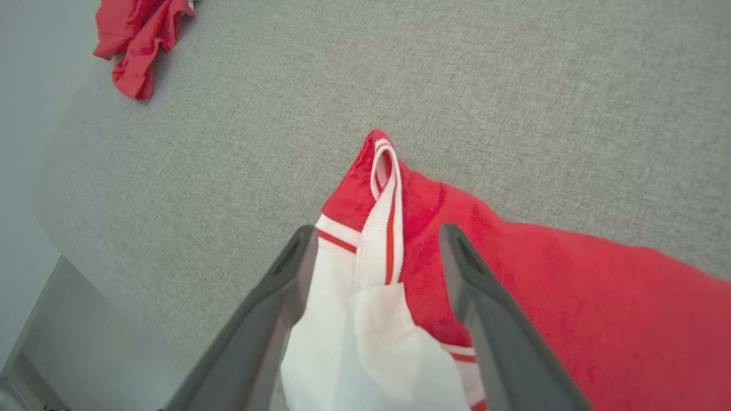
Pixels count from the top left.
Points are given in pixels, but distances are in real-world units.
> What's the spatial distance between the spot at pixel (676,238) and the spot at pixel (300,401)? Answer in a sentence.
The straight-line distance between the spot at pixel (676,238) and the spot at pixel (300,401) is 20.1 centimetres.
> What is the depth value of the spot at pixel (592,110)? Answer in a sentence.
From the lens, the spot at pixel (592,110) is about 17.0 centimetres away.
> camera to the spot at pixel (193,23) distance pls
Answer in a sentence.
The distance between the lens and the spot at pixel (193,23) is 31.3 centimetres.
